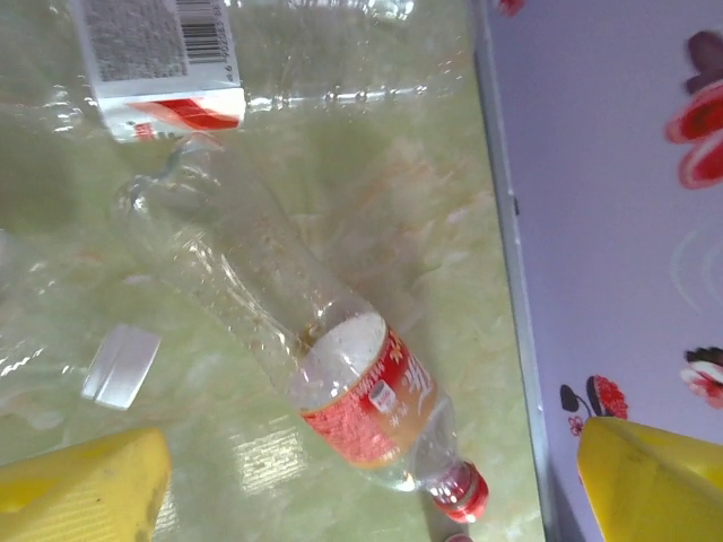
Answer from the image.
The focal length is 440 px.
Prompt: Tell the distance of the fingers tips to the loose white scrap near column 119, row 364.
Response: Approximately 0.125m.

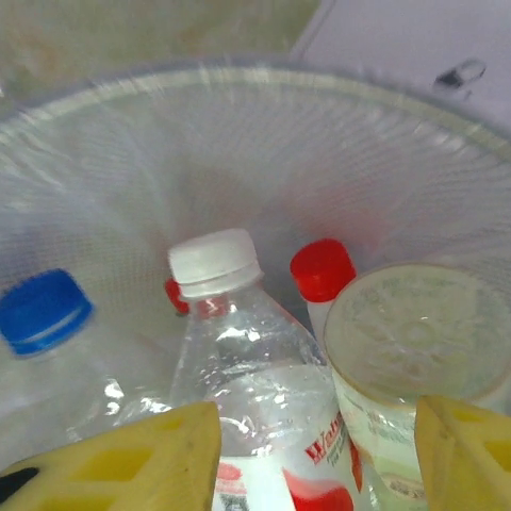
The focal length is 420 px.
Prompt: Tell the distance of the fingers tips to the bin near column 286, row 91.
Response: Approximately 0.080m.

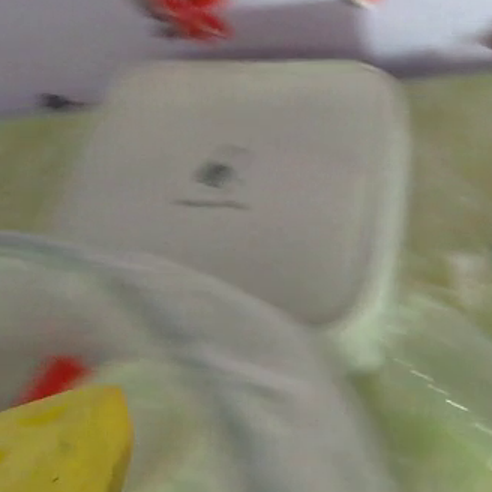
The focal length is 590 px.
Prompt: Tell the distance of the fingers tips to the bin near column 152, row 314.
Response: Approximately 0.097m.

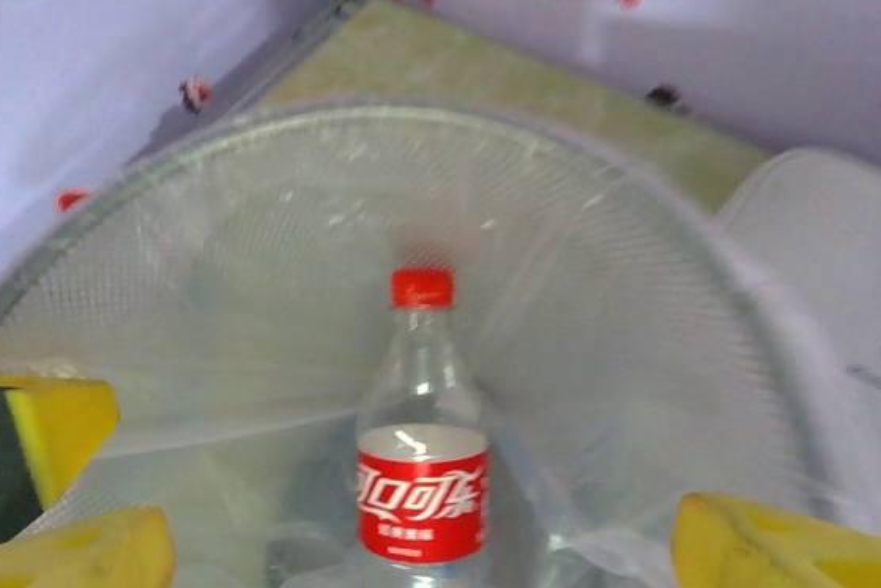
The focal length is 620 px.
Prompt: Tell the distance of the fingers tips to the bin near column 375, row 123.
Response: Approximately 0.163m.

